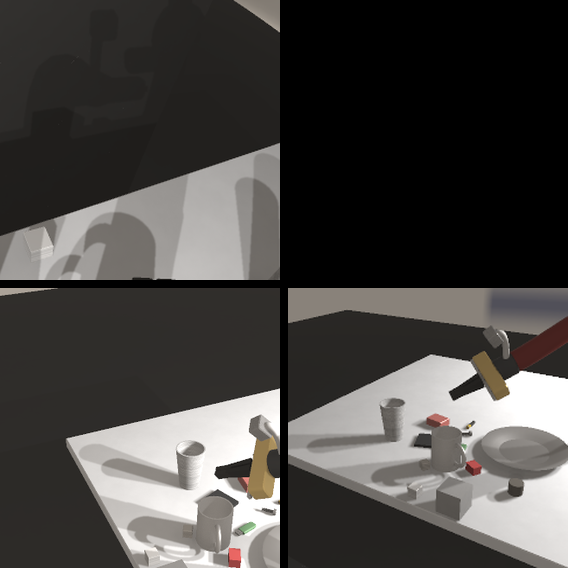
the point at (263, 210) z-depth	0.5 meters.
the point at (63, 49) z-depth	0.6 meters.
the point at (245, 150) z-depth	1.9 meters.
